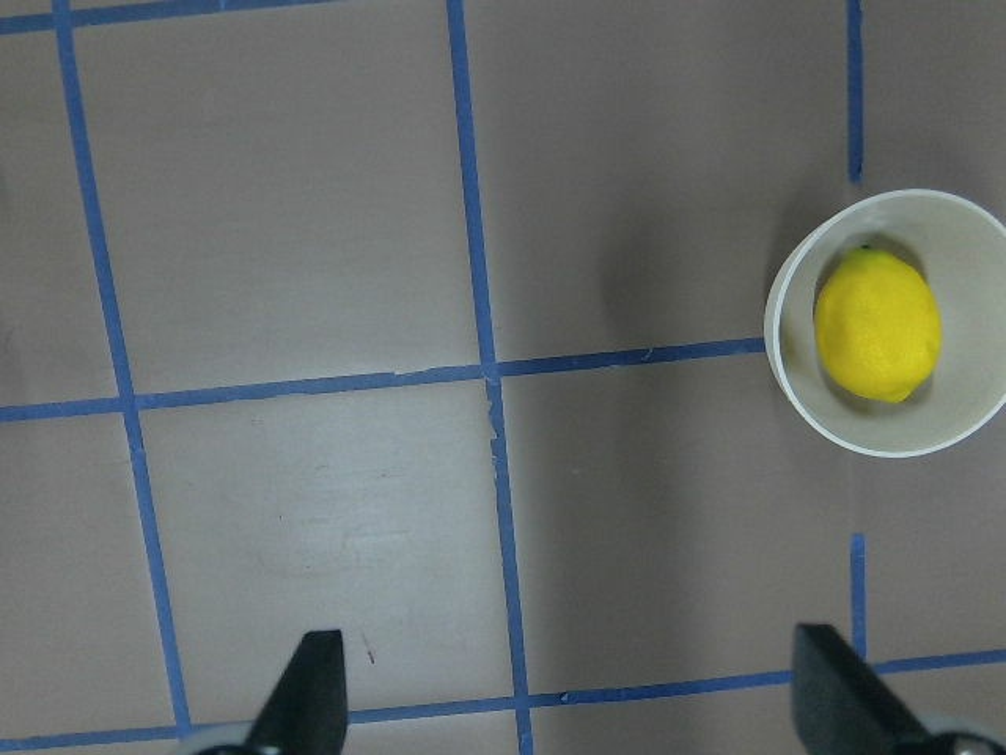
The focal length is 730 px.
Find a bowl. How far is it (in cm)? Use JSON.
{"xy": [937, 232], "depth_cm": 42.5}
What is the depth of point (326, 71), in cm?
44.8
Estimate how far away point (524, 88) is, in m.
0.45
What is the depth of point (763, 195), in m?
0.46
